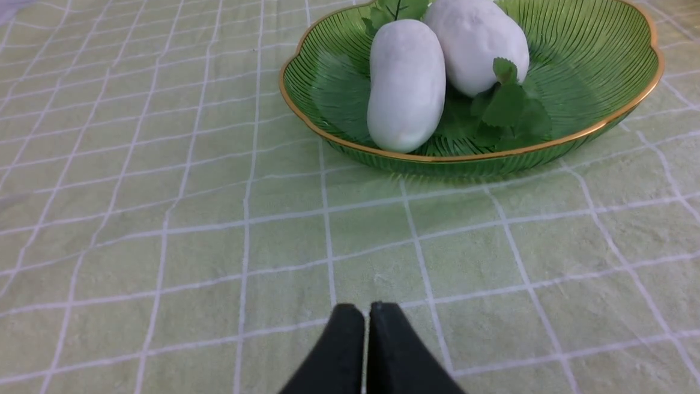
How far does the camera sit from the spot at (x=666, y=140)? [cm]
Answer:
~32.5 centimeters
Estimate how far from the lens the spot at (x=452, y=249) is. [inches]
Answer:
~11.3 inches
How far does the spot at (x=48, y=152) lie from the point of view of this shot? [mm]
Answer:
~428 millimeters
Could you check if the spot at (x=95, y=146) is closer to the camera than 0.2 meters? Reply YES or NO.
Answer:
NO
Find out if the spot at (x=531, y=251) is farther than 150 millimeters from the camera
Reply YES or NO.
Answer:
YES
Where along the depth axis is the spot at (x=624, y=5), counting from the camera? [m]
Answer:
~0.383 meters
